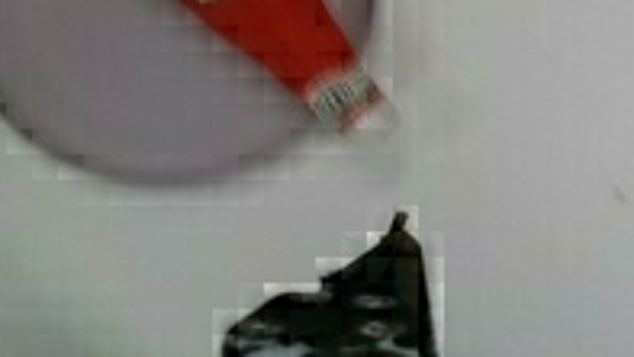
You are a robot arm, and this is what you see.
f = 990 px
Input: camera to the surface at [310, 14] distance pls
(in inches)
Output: Around 21.6 inches.
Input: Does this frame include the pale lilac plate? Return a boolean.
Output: true
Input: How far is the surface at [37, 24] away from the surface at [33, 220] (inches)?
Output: It comes to 4.5 inches.
